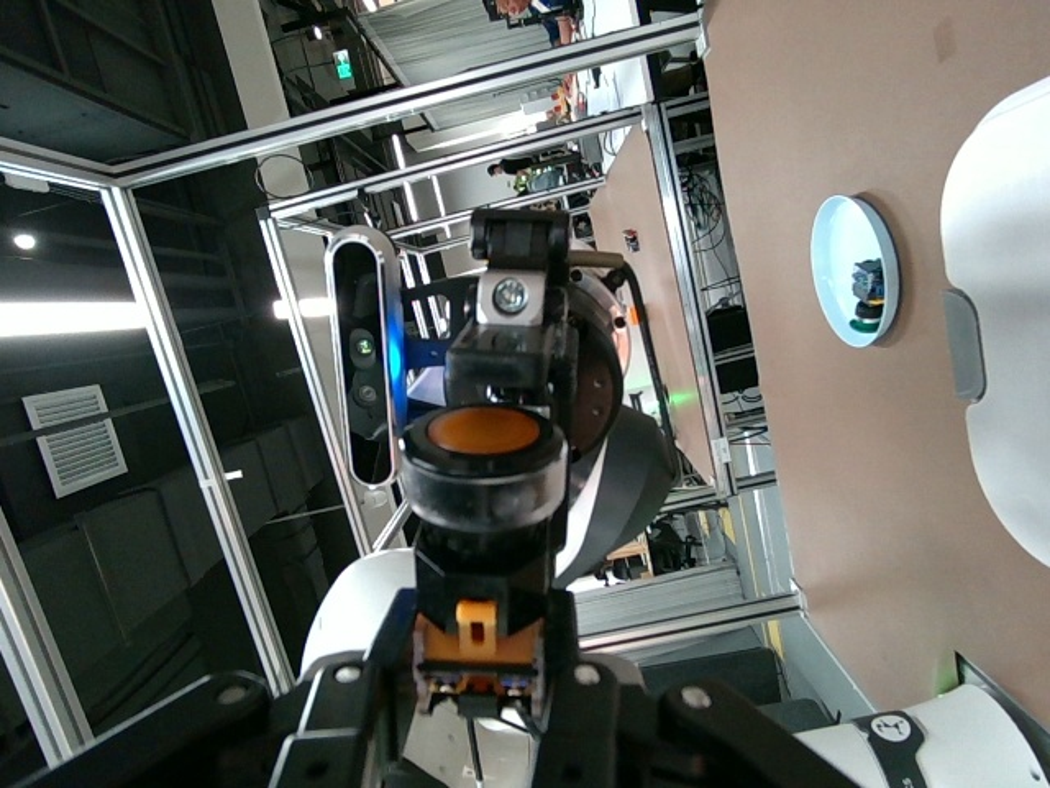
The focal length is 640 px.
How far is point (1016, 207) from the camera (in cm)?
29.2
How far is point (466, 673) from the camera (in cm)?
14.2
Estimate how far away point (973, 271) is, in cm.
33.1
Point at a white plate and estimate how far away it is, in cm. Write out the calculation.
Position in the image: (850, 233)
Opposite edges: (847, 198), (863, 344)
Apparent size = √((863 − 847)² + (344 − 198)²) = 147 px
Actual size ≈ 17.3 cm
Distance from the camera = focal length × actual size ÷ apparent size = 640 × 17.3 ÷ 147 = 75.3 cm
